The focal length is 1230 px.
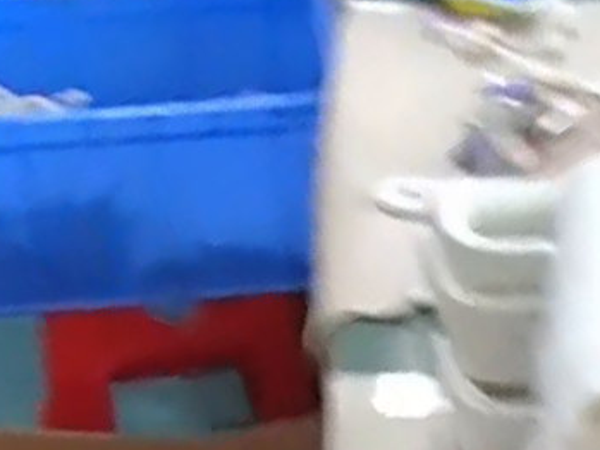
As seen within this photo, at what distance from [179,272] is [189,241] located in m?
0.042

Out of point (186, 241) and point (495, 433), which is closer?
point (495, 433)

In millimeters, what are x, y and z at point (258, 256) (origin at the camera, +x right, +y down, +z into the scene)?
(-44, 34, 1323)

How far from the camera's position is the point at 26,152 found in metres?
1.239

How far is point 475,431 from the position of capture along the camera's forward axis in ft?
2.175

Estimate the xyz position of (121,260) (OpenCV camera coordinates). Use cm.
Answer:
(-19.0, 3.8, 132.3)

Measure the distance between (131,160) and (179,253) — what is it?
13.0cm

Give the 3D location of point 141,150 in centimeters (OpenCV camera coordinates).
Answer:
(-15.7, -7.4, 123.5)

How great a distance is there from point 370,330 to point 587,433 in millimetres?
385

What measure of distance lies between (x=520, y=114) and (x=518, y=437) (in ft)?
1.576

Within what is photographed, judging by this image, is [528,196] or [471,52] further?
[471,52]

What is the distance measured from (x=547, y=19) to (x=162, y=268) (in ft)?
1.584

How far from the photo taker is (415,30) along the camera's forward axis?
4.206 feet

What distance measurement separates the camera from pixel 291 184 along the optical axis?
4.182 ft

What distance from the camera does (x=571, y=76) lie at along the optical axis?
3.716ft

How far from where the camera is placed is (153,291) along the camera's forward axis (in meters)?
1.349

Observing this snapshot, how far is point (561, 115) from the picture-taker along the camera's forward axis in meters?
1.056

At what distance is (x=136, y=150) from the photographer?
1.234m

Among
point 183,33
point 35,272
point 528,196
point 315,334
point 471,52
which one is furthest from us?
point 183,33

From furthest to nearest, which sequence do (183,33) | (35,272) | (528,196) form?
(183,33) > (35,272) > (528,196)

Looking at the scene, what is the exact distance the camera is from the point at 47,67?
1659 millimetres

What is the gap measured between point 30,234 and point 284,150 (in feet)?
0.935

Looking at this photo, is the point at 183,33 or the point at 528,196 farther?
the point at 183,33
